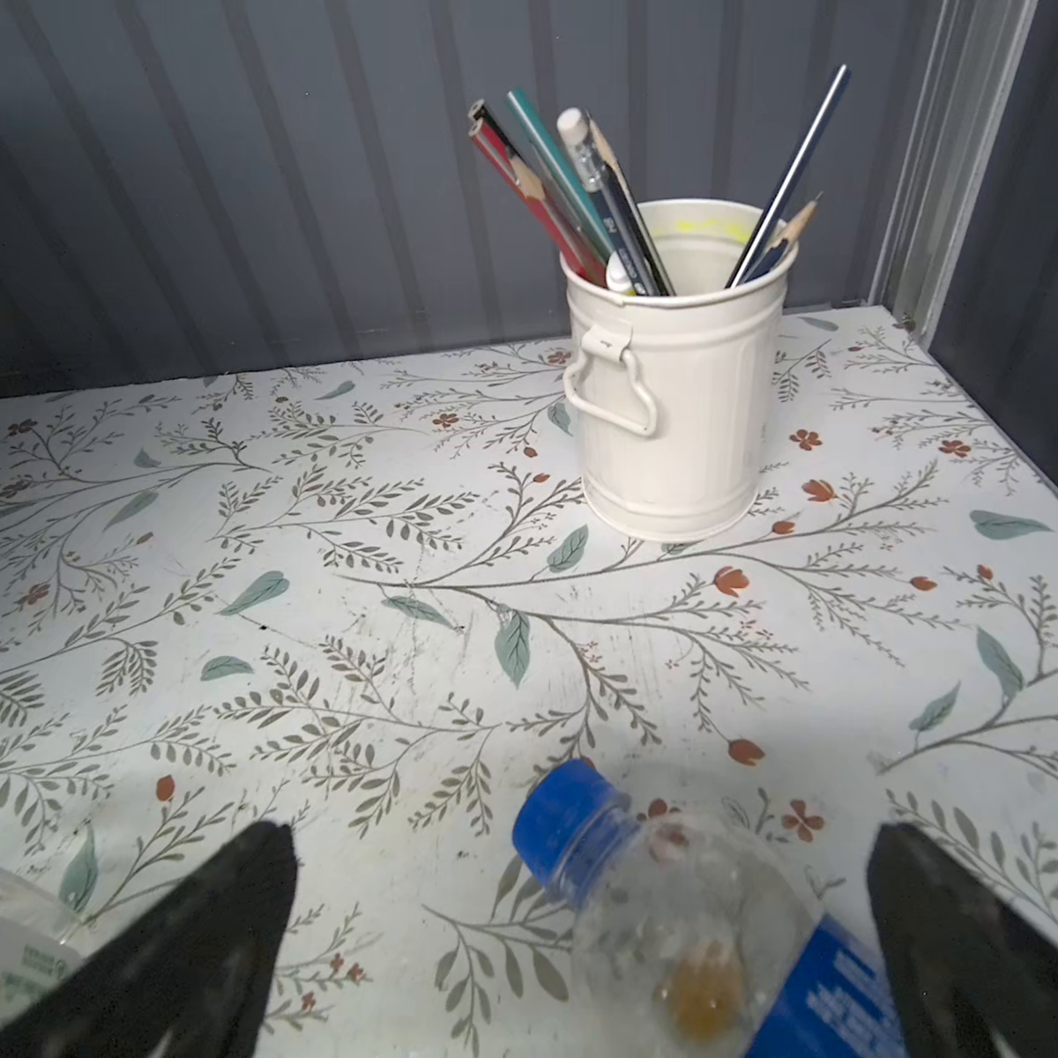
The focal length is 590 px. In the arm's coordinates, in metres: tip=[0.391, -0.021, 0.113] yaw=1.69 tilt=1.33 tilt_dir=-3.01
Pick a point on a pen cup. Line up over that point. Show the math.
Pen cup: at (669, 372)
Where the gripper would land: (600, 1021)
Error right in the image ≈ 0.036 m
Error up in the image ≈ 0.163 m
Image right, in the arm's axes = (cos(yaw), sin(yaw)) = (cos(1.69), sin(1.69)) = (-0.119, 0.993)
Image up, in the arm's axes = (-sin(yaw), cos(yaw)) = (-0.993, -0.119)
Move = error right · image right + error up · image up = 0.036 · (-0.119, 0.993) + 0.163 · (-0.993, -0.119) = (-0.166, 0.016) m
Goal = tip + move = (0.391, -0.021) + (-0.166, 0.016) = (0.225, -0.005) m
Length of the move = √((-0.166)² + 0.016²) = 0.167 m
Lined up before the move (within 0.02 m)? 0.167 ≥ 0.02, so no
